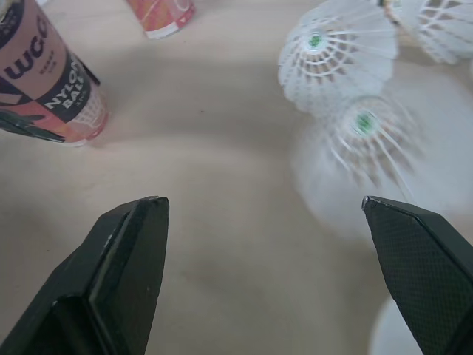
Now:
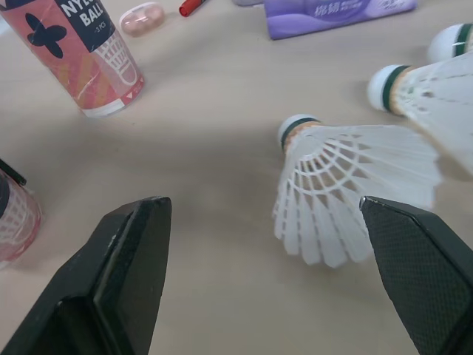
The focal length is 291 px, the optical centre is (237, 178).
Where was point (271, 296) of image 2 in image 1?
[272, 139]
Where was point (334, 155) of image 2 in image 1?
[333, 50]
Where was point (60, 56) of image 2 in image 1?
out of view
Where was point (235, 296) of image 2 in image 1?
[249, 139]
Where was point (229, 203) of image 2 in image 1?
[253, 89]
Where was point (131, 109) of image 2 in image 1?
[183, 33]
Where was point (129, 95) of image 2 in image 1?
[182, 20]
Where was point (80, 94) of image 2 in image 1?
[145, 17]
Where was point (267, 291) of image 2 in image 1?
[270, 137]
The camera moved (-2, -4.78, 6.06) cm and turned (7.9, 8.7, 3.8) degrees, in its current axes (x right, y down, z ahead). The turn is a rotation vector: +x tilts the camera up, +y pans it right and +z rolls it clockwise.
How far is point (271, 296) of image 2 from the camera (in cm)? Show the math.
Match in image 1: (272, 139)
Lens distortion: small
Corrected for the turn = (272, 139) rotated by (-7.9, -8.7, -3.8) degrees = (226, 179)
Shift in y = 179 - 296 = -117 px
Pixels from centre = 179 - 178 = 1 px
Depth = (focal length · move down - pixels from centre · move ahead) / shift = (291 · (-4.78) - 1 · 6.06) / (-117) = (-1390.98 - 6.06) / (-117) = -1397.04 / (-117) = 11.9 cm
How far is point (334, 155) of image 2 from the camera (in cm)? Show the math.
Match in image 1: (333, 50)
Lens distortion: small
Corrected for the turn = (333, 50) rotated by (-7.9, -8.7, -3.8) degrees = (276, 95)
Shift in y = 95 - 155 = -60 px
Pixels from centre = 95 - 178 = -83 px
Depth = (focal length · move down - pixels from centre · move ahead) / shift = (291 · (-4.78) - (-83) · 6.06) / (-60) = (-1390.98 - (-502.98)) / (-60) = -888 / (-60) = 14.8 cm
